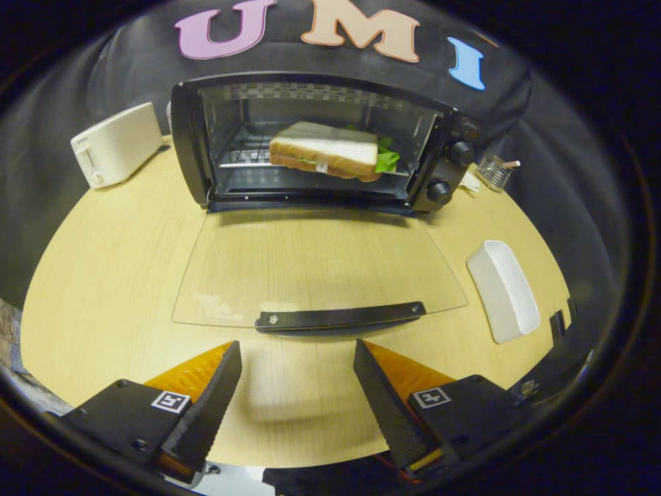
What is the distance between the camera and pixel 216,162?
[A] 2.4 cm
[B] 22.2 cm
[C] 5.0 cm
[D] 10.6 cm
[B] 22.2 cm
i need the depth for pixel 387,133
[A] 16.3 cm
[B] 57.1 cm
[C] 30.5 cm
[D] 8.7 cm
[C] 30.5 cm
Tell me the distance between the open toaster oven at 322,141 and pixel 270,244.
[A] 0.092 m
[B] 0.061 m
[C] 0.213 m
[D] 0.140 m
[D] 0.140 m
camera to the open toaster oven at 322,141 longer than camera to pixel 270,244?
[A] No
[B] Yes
[A] No
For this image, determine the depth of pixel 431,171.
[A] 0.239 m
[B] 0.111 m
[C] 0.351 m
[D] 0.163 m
[A] 0.239 m
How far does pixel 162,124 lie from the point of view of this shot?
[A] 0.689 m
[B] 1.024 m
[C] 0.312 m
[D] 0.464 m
[D] 0.464 m
